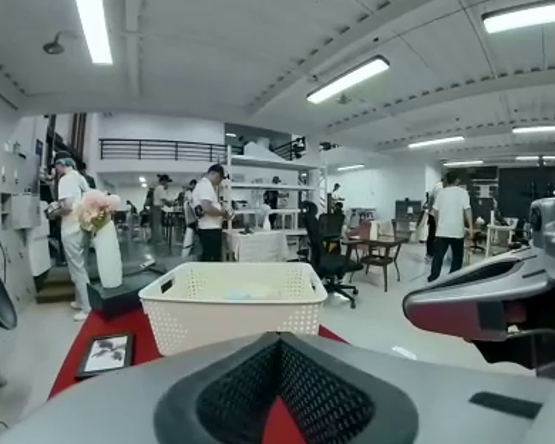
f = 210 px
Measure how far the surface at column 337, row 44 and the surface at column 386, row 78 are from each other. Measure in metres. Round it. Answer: My estimate is 1.1m.
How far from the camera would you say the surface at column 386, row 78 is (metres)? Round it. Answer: Around 2.5m.
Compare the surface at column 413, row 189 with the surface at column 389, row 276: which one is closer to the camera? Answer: The surface at column 389, row 276 is nearer the lens.
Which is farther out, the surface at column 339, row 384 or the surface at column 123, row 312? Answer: The surface at column 123, row 312.
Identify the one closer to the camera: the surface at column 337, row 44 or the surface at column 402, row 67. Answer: The closer one is the surface at column 337, row 44.
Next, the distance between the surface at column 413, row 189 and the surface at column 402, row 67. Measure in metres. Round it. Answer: It's about 3.4m.
